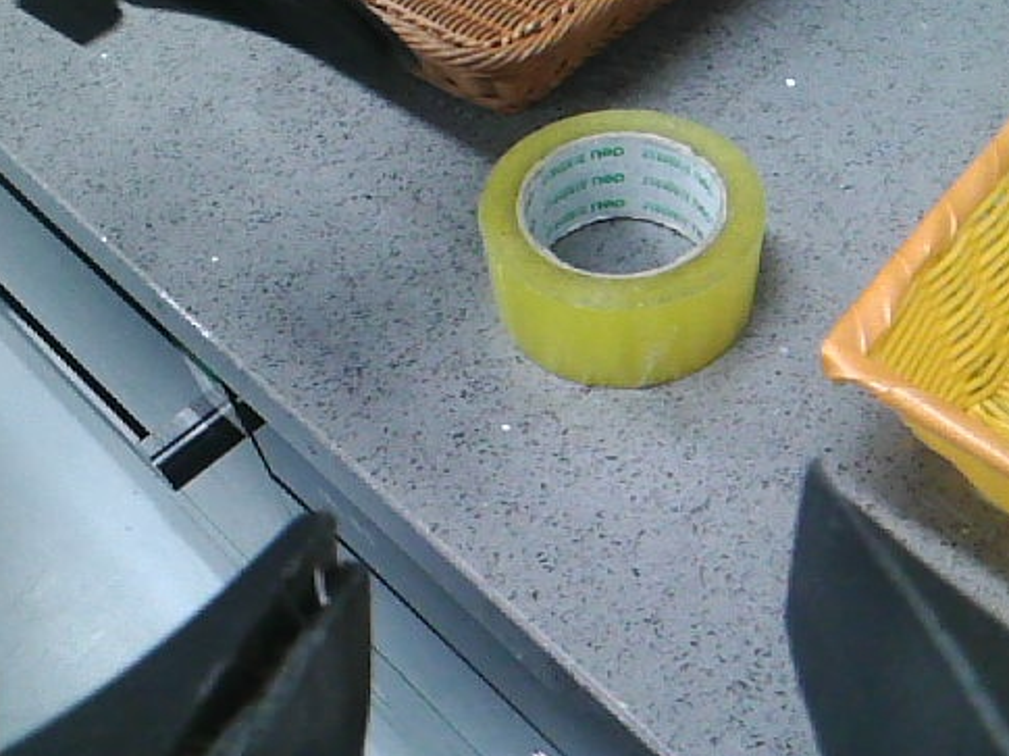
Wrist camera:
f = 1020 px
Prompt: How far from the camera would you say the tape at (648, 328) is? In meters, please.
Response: About 0.368 meters.

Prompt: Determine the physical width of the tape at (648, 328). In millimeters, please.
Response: About 102 millimeters.

